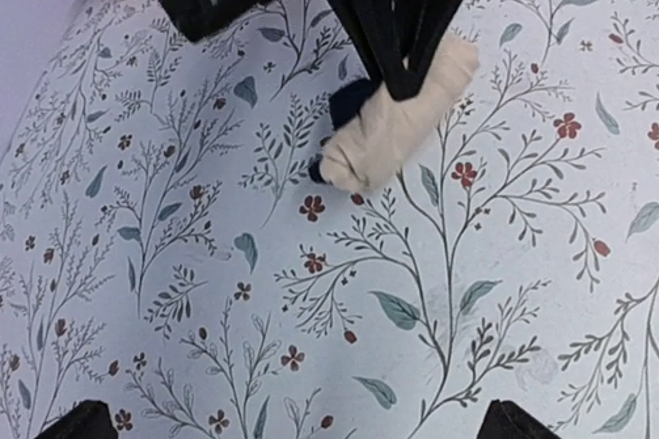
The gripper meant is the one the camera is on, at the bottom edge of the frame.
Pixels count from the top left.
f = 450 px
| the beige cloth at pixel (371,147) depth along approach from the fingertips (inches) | 6.2 |
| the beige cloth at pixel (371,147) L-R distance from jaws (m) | right by 0.038 |
